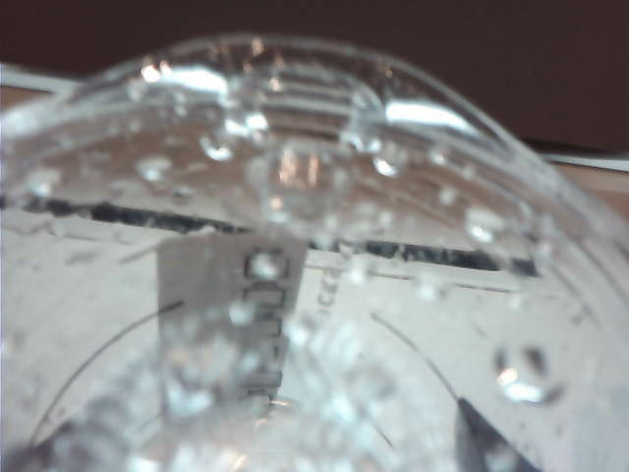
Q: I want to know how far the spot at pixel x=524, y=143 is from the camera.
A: Roughly 13.9 inches.
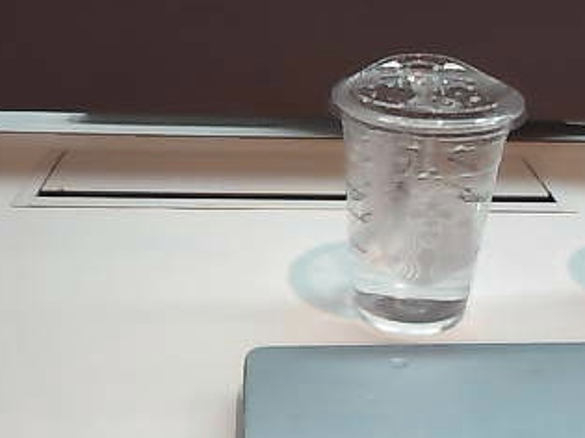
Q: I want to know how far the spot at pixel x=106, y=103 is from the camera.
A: Roughly 28.5 inches.
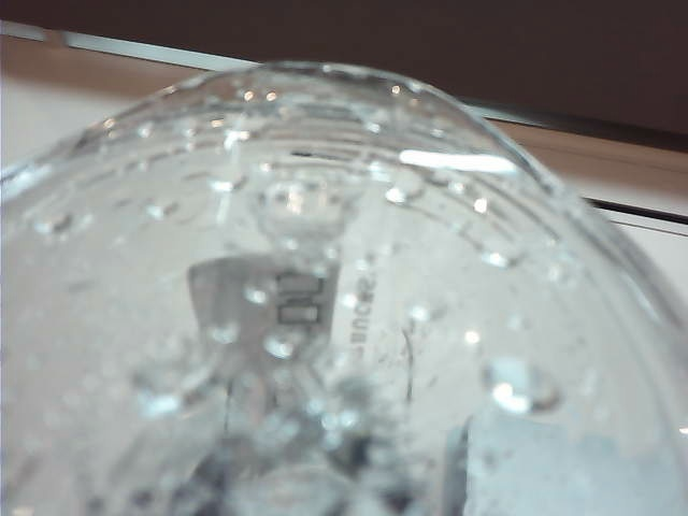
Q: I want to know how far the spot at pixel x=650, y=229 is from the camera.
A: Roughly 14.9 inches.
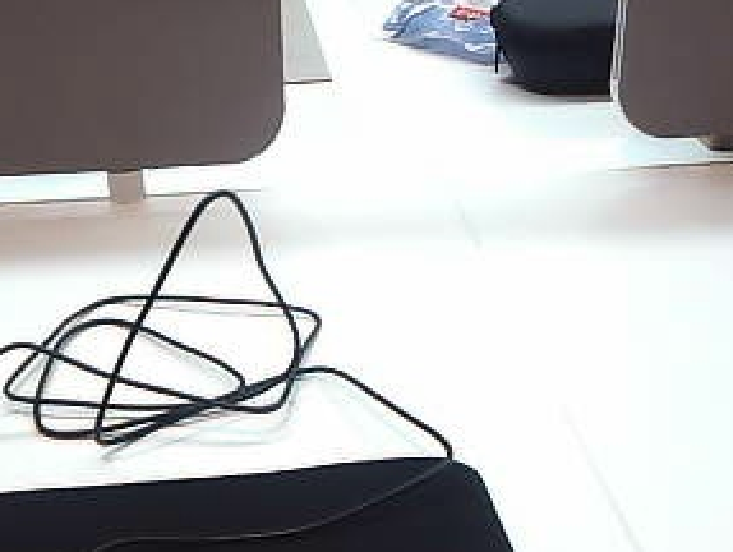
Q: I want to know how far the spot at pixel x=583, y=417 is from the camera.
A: Roughly 18.8 inches.
